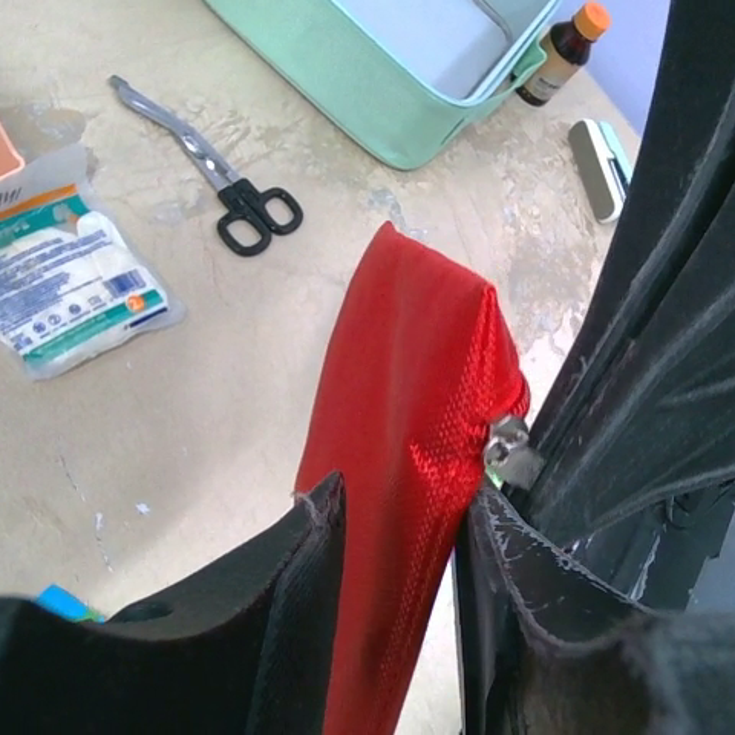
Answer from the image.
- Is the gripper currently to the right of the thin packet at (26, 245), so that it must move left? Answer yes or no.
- Yes.
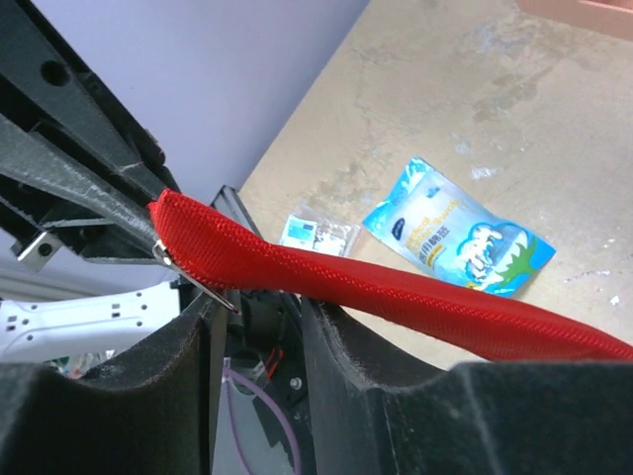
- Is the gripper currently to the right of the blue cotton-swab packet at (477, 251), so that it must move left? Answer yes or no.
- No.
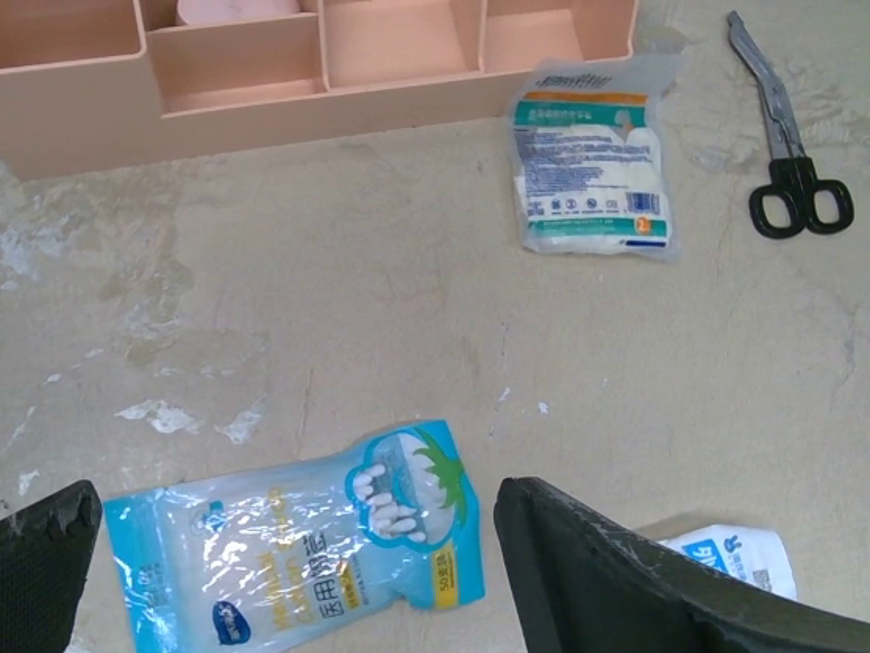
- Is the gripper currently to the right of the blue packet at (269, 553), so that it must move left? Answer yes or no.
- Yes.
